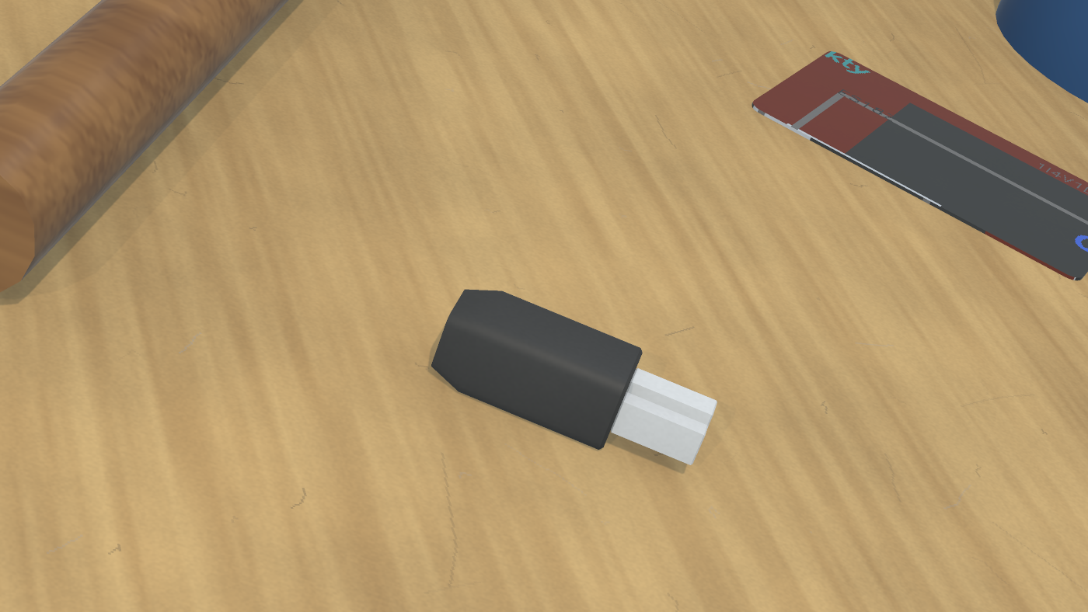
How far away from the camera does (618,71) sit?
19.65 inches

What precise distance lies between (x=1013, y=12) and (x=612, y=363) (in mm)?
275

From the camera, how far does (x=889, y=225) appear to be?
0.476m

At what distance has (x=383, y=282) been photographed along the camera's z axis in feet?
1.284

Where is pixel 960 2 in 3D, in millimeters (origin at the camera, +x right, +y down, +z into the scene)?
(118, -86, 610)

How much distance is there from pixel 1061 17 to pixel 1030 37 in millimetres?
12

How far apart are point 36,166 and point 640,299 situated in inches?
4.92

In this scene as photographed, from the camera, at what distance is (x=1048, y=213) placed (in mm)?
506

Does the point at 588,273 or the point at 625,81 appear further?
the point at 625,81

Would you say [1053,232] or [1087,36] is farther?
[1087,36]

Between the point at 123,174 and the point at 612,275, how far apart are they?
95 millimetres

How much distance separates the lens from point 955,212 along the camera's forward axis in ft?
1.609

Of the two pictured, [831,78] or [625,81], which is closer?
[625,81]

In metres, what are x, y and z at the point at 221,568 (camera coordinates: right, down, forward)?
(-0.047, 0.038, 0.313)

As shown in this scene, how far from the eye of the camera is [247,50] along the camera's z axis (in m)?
0.450

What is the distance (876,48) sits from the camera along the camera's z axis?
1.840ft

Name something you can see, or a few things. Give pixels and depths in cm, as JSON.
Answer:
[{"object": "card", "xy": [938, 158], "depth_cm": 51.2}]

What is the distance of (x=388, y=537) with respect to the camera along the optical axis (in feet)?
1.085
